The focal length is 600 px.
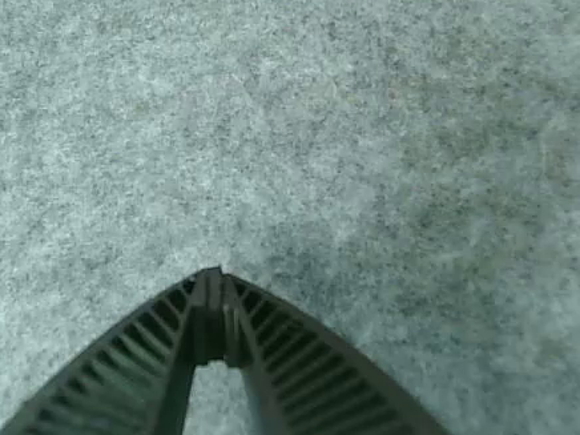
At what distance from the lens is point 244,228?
16.9 centimetres

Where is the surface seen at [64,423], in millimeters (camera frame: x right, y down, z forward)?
(-32, 30, 87)

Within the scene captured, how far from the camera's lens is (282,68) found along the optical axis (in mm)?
185

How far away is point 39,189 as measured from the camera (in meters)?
0.176

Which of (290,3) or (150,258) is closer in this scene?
(150,258)

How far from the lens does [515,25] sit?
18.4cm

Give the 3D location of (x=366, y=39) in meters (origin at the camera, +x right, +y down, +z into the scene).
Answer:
(0.024, -0.056, 0.186)

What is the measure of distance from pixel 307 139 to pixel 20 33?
0.105 metres

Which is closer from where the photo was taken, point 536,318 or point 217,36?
point 536,318

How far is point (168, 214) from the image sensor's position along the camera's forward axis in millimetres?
172

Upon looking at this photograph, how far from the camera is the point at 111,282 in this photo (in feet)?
0.546

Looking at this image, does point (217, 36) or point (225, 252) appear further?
point (217, 36)

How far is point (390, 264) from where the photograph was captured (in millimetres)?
164

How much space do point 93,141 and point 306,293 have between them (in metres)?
0.080

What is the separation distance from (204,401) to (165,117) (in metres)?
0.083

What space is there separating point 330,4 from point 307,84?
30 millimetres

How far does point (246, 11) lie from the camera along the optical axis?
0.192m

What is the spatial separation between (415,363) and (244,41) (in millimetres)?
109

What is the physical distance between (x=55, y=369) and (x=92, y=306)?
0.060ft

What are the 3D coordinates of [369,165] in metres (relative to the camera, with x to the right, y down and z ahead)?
(0.023, -0.015, 0.173)

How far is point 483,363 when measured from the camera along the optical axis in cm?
15.5
